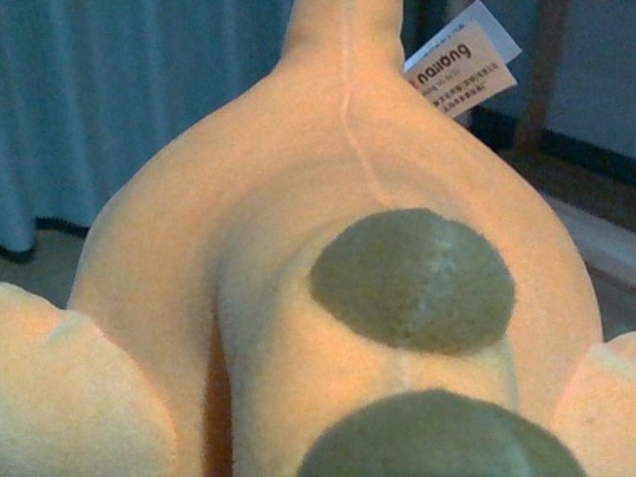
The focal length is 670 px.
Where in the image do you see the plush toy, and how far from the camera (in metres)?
[335, 303], 0.069 metres

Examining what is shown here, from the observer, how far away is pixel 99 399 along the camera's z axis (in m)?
0.12

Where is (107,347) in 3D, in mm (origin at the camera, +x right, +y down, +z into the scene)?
(-40, 21, 126)

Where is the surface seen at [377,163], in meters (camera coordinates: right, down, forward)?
(0.011, -0.014, 0.126)

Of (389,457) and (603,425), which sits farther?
(603,425)

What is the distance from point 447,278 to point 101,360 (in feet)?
0.26

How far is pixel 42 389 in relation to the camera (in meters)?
0.12

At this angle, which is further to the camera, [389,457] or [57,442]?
[57,442]

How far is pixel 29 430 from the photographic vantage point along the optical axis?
0.11m

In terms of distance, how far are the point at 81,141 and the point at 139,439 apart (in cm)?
107.4

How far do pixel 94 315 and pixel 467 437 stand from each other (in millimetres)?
95

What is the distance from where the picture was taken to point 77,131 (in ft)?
3.60

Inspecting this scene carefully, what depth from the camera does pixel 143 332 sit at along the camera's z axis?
12.5 cm

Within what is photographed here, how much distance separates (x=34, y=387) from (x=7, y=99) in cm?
107.5

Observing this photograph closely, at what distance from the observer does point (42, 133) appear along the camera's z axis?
1.11 metres

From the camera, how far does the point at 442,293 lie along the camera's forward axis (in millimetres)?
65

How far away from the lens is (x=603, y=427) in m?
0.13
